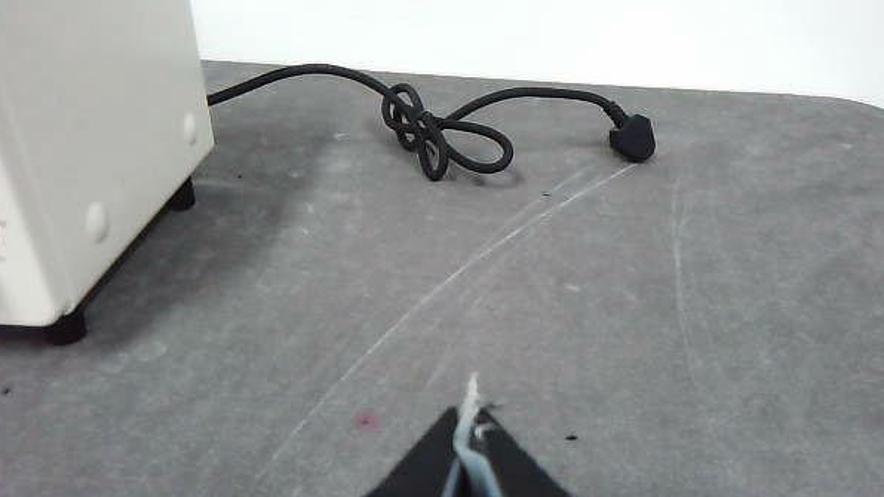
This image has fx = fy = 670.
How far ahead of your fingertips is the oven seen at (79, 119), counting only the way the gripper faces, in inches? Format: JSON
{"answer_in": 7.0}
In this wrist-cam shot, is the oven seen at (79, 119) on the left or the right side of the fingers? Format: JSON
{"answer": "left"}
